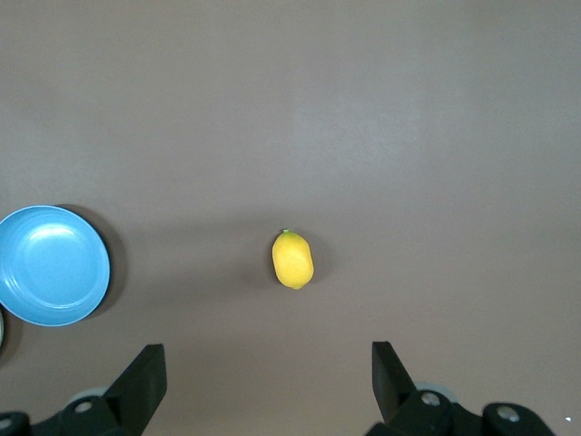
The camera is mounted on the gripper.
the lemon at pixel (291, 252) tip-to-tip length:
0.09 m
the lemon at pixel (291, 252) measured width:
0.06 m
